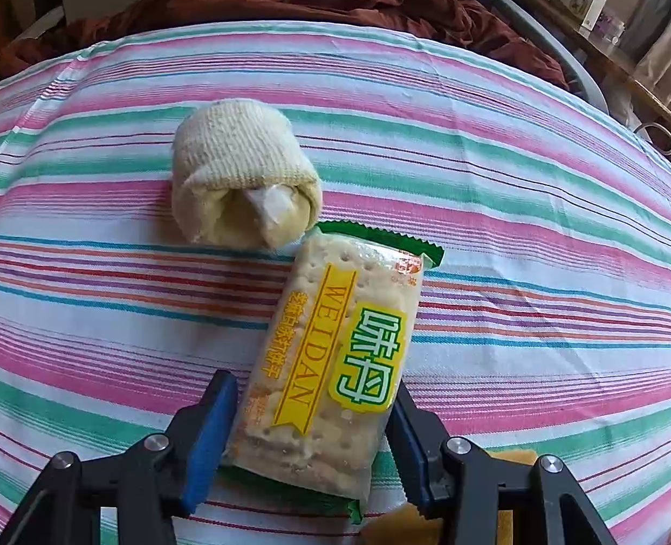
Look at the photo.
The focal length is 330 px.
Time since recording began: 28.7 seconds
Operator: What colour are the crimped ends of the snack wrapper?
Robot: The crimped ends of the wrapper are green.
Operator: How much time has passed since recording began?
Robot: 28.7 seconds
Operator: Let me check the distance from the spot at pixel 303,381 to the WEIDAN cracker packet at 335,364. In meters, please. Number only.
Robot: 0.012
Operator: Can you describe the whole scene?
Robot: A black gripper with two fingers is positioned around a packet of crackers lying on a colourful striped cloth. A rolled-up cream knitted item sits just beyond the packet, and a yellowish object is partly hidden behind the right finger. Dark reddish-brown fabric is bunched up along the far edge.
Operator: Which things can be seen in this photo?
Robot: In view are a cracker packet, a rolled cream knitted item, a striped cloth, dark reddish-brown fabric, a partly hidden yellowish object and two black gripper fingers.
